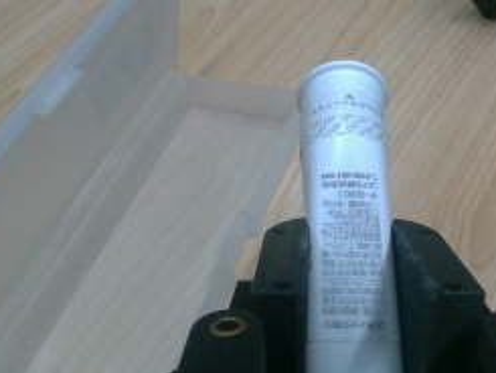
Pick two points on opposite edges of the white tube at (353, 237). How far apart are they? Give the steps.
True size ≈ 1.7 cm
Opposite edges: (311, 239), (390, 237)
Apparent size = √((390 − 311)² + (239 − 237)²) = 79 px
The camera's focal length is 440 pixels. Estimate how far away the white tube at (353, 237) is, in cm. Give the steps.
Depth = focal length × true size / apparent size = 440 × 1.7 / 79 = 9.5 cm
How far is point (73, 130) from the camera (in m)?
0.16
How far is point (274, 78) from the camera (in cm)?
25.2
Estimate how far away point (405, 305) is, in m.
0.09
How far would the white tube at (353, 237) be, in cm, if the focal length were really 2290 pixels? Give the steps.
Depth = focal length × true size / apparent size = 2290 × 1.7 / 79 = 49.3 cm
